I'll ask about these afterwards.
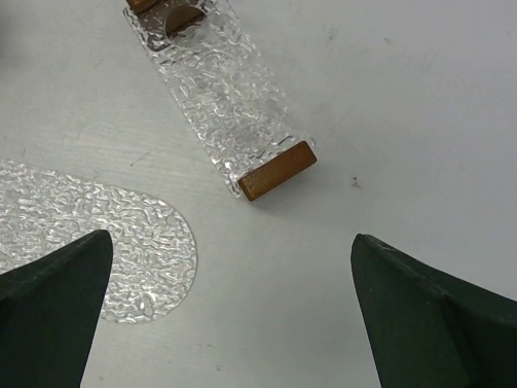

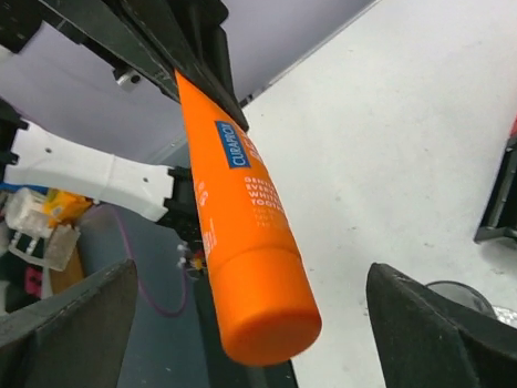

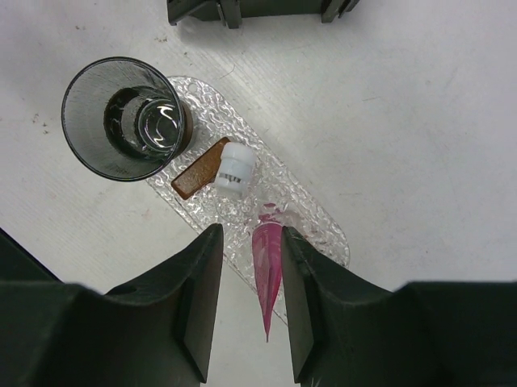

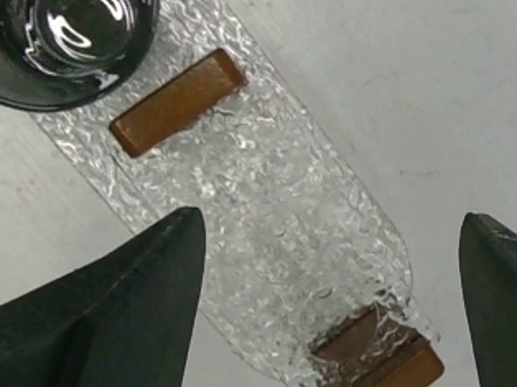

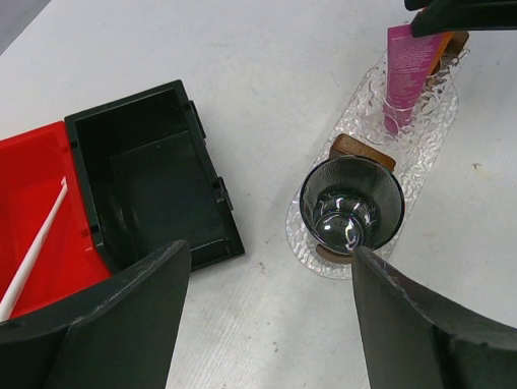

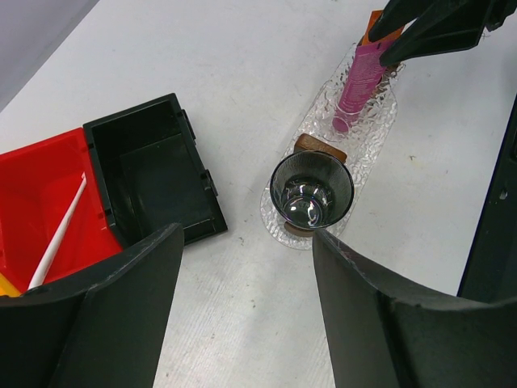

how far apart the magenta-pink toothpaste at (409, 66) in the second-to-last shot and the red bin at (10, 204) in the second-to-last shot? They're about 43.3 cm apart.
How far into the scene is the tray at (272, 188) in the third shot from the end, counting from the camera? Approximately 37.1 cm.
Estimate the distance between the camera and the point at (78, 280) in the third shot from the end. Looks like 10.4 cm.
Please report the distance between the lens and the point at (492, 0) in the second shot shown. I'd estimate 58.3 cm.
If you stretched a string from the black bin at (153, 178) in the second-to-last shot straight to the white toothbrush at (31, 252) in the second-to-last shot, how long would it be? roughly 14.0 cm
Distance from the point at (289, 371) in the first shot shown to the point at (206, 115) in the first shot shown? Approximately 24.6 cm.
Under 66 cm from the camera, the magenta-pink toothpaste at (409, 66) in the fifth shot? yes
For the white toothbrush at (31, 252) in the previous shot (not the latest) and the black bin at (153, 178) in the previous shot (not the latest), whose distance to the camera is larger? Farther: the black bin
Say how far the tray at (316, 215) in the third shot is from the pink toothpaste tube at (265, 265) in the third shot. Around 15.0 cm.
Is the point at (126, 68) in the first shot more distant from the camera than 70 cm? no
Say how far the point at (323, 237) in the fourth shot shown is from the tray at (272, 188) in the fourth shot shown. 4.2 cm or so.
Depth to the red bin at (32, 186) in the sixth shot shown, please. It's about 42.1 cm away.
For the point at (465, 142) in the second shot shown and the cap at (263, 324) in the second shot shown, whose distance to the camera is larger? The point at (465, 142) in the second shot shown is farther.
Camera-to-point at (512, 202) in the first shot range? 38.5 cm, roughly.
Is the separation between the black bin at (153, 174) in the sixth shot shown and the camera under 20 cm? no
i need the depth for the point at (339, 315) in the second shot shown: Looks like 53.4 cm.
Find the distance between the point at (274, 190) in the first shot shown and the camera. Around 37.4 cm.
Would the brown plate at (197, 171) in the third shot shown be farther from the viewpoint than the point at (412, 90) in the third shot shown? no
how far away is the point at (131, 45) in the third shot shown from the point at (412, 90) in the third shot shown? Approximately 28.4 cm.
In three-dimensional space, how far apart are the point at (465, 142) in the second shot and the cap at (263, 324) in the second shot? I get 49.4 cm.
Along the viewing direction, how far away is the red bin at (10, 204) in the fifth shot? 45.0 cm from the camera.
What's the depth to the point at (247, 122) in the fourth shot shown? Approximately 36.3 cm.
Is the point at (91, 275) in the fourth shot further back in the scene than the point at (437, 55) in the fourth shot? no
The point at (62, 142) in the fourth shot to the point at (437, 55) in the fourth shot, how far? Around 21.4 cm.
